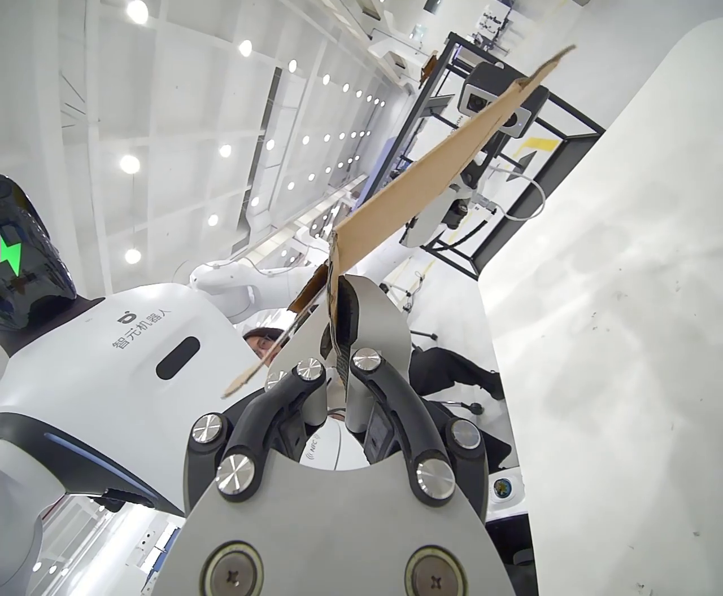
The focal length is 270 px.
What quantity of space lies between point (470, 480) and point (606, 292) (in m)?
0.39

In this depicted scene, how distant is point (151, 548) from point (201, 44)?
642.6 cm

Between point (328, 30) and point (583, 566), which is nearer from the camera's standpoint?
point (583, 566)

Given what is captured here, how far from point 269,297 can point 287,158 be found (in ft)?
15.93

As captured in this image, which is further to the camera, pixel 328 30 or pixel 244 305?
pixel 328 30

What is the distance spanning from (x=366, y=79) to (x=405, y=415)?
661.8 centimetres

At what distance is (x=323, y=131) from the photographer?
524.8 cm

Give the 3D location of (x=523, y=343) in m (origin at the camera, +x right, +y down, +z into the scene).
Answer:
(0.273, 0.084, 0.418)

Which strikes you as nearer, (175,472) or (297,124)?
(175,472)

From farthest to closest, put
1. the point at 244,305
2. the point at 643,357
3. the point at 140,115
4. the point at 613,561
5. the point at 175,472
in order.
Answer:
the point at 140,115, the point at 244,305, the point at 175,472, the point at 643,357, the point at 613,561

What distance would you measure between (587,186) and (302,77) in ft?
16.26

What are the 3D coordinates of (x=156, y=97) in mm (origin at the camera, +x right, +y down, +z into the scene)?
(-1969, -1960, 2584)

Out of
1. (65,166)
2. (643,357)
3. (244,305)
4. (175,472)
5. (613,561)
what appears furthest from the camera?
(65,166)

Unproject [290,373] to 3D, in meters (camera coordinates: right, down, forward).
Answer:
(-0.020, 0.027, 0.086)

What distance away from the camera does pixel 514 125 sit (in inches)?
8.66

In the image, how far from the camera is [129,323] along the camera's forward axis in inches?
12.60

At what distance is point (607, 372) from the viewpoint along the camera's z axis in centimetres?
27.2

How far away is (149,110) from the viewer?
259.2 centimetres

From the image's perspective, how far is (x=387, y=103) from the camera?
552.4cm

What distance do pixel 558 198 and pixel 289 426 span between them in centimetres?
66.4

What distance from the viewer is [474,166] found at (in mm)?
299

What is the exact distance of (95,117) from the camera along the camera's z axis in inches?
87.11

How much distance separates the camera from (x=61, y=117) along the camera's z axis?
2006mm
